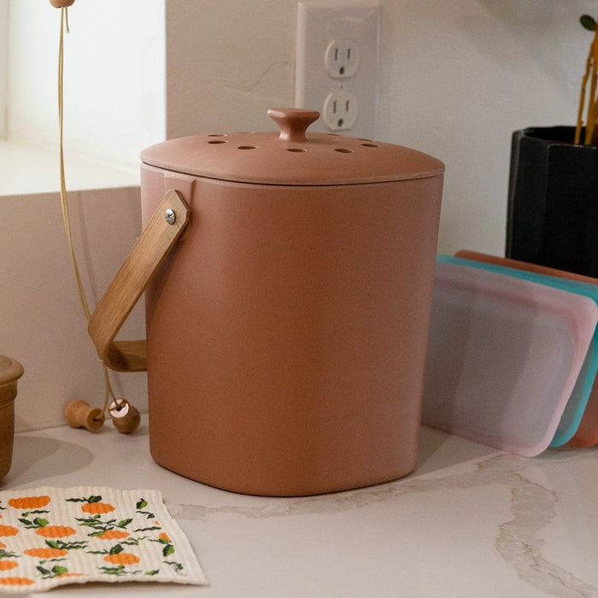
**Would you mind estimating how wide the bin body is? Roughly is fine.**
21 centimeters

**how long is the thing, the bin lid at (292, 156)
Roughly is fine.**
19 centimeters

**Along whichever side is longest, how long is the wooden bead at (83, 415)? Roughly is fine.**
3 centimeters

**What size is the gold cord along its longest edge? Roughly is fine.**
30 centimeters

**Length of the lid knob? Roughly is fine.**
3 centimeters

